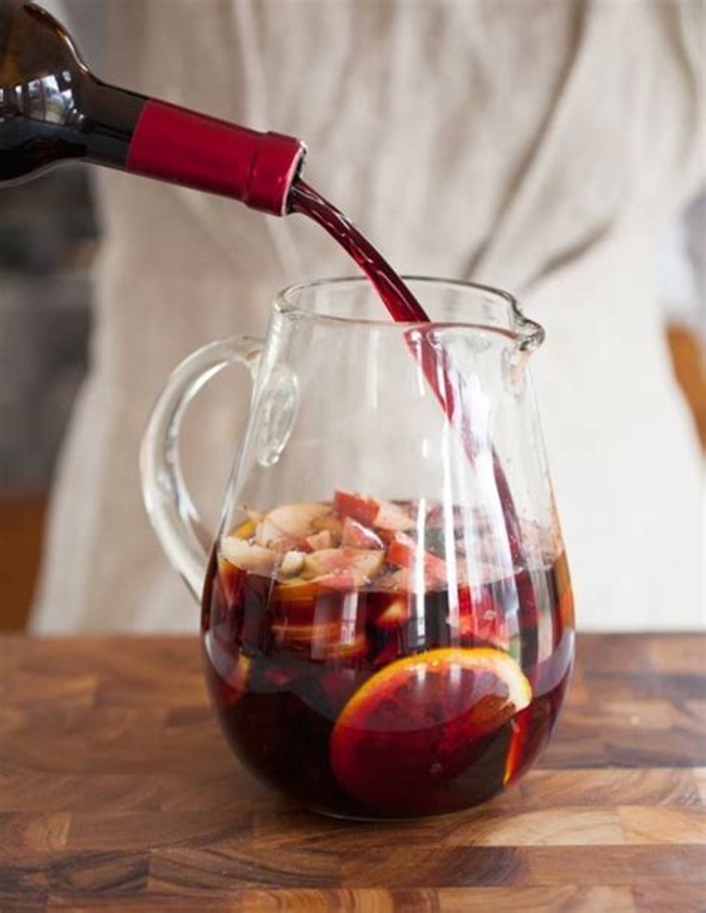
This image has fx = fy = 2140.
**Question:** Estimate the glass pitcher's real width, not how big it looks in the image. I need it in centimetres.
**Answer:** 14.8

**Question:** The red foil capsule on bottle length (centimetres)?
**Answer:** 6.2

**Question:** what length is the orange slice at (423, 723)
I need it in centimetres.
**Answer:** 8.1

